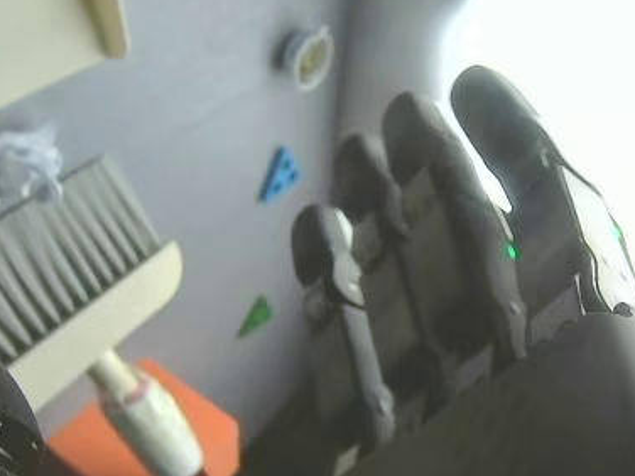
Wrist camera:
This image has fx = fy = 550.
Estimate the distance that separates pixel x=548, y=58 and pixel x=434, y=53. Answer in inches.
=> 3.5in
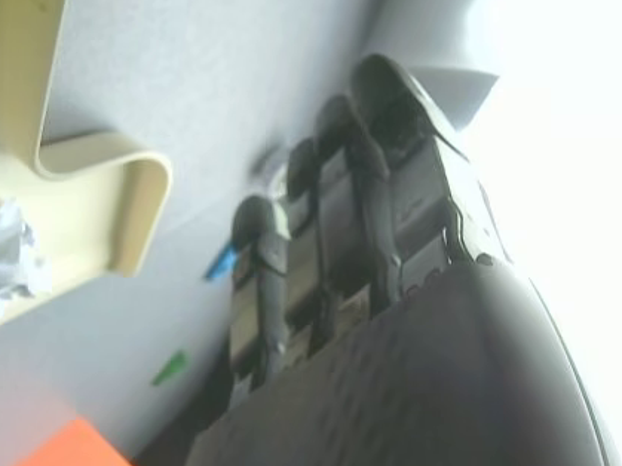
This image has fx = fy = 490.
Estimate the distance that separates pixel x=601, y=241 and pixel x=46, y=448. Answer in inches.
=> 18.1in
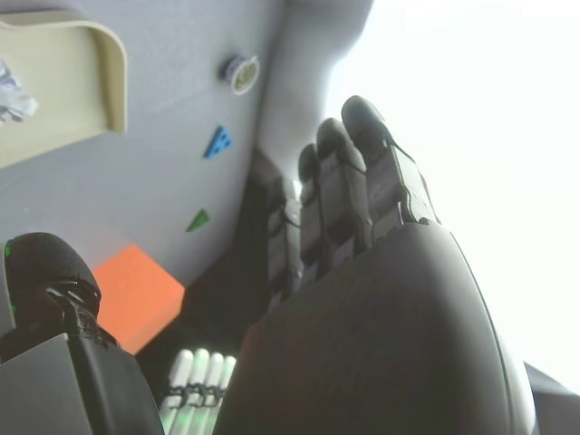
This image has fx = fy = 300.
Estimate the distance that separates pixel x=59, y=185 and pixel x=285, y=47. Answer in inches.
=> 11.3in
